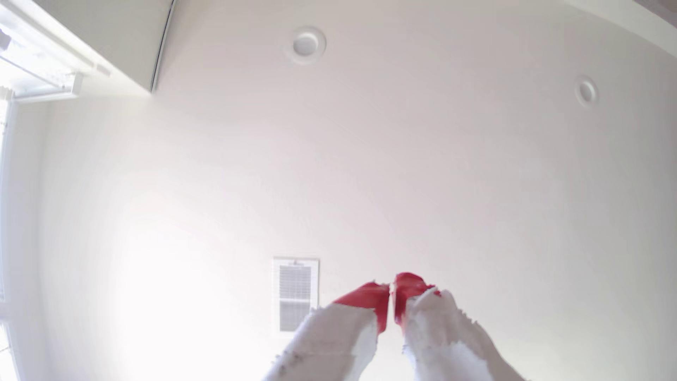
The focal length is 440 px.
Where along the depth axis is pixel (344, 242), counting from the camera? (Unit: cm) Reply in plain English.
Close to 42.7 cm.
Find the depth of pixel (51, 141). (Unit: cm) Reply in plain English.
Maybe 40.0 cm.
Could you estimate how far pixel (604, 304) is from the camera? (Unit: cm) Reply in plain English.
It's 45.2 cm away.
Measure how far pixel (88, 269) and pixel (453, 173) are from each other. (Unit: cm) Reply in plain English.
~42.2 cm
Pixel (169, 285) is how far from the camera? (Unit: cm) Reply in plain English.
Looks like 41.1 cm.
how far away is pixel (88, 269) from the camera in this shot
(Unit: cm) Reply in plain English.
Its depth is about 40.2 cm.
